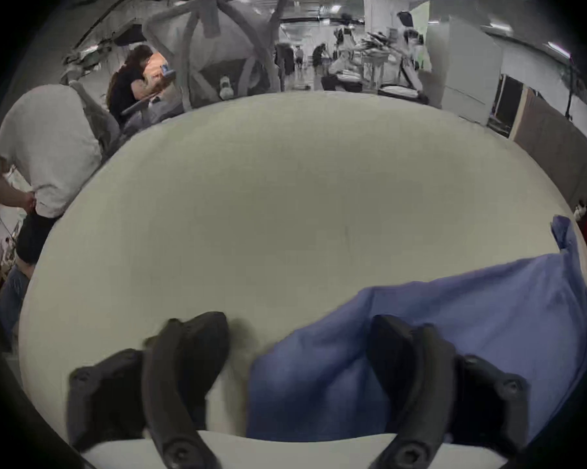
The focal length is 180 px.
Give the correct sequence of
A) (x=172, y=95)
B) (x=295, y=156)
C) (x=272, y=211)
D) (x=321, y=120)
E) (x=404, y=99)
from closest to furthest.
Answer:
(x=272, y=211) → (x=295, y=156) → (x=321, y=120) → (x=172, y=95) → (x=404, y=99)

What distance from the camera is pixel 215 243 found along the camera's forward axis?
136 mm

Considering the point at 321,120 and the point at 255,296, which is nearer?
the point at 255,296

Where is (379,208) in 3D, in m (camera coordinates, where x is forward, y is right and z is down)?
(0.145, 0.072, -0.023)

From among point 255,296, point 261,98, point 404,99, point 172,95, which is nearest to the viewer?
point 255,296

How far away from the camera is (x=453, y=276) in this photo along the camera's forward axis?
0.099m

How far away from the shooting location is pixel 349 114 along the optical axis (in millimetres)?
308

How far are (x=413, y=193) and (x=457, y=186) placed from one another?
0.265 feet

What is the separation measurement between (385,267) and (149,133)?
30.64 inches

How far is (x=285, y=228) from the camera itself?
5.46 inches

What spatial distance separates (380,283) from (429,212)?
91 millimetres

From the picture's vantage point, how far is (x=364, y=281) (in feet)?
0.352

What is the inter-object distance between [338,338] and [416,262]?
0.076m

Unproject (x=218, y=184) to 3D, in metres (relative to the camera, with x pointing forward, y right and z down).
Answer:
(0.184, -0.080, -0.053)

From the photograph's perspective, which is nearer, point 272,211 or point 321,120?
point 272,211

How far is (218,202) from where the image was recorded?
16.5 cm

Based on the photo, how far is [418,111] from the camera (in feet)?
1.228

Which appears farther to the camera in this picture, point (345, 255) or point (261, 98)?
point (261, 98)

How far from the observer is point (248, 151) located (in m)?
0.225

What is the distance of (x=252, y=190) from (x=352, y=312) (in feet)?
0.445

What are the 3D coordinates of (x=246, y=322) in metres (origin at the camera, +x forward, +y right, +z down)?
(0.098, -0.027, 0.051)

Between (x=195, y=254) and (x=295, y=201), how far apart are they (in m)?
0.092

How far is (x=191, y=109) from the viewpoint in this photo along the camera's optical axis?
2.069 feet
